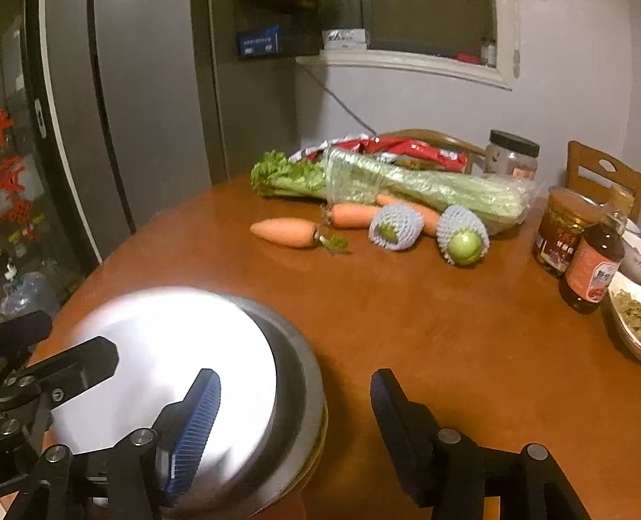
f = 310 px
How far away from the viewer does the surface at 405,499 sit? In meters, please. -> 0.144 m
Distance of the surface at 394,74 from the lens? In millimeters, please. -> 1127 mm
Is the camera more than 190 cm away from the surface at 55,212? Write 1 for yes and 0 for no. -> 0
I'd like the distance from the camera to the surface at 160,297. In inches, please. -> 6.3 in
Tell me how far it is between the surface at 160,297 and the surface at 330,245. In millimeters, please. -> 219 mm
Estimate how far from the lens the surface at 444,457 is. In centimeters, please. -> 6.5 cm
